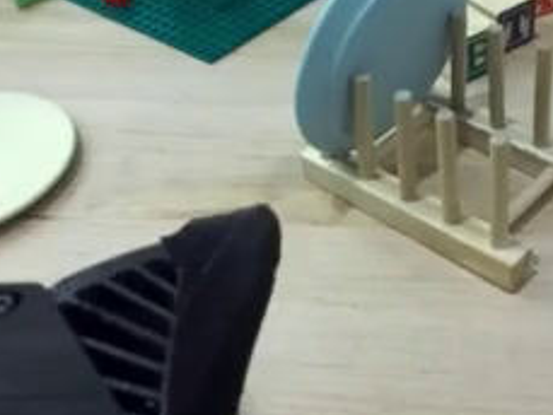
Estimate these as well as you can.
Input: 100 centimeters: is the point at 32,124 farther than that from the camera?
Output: No
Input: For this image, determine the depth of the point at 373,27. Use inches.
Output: 14.3 inches
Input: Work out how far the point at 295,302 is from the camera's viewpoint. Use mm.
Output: 381 millimeters
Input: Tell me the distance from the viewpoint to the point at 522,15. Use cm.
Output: 48.0 centimeters
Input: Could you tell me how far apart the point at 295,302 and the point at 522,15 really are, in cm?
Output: 22.0 centimeters
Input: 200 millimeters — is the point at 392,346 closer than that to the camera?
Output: No
